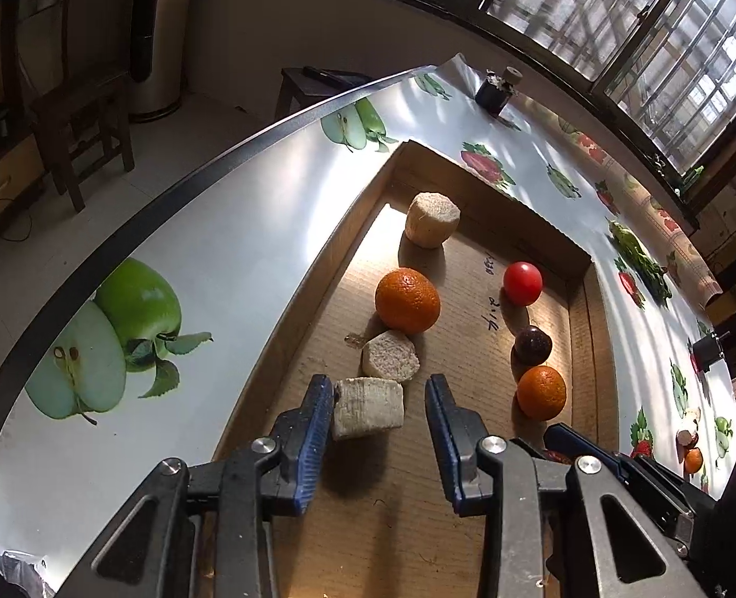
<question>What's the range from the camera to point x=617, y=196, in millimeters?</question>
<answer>Estimated at 498 millimeters.</answer>
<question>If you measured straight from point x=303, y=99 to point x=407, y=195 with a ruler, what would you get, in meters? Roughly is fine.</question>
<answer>Around 0.85 meters.</answer>
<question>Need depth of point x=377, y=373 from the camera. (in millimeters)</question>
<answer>The camera is 143 millimeters from point x=377, y=373.</answer>
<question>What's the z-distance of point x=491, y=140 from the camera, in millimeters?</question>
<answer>About 391 millimeters.</answer>
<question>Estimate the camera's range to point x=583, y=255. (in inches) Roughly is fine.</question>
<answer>That's 9 inches.</answer>
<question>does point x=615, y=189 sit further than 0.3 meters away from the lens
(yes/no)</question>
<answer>yes</answer>
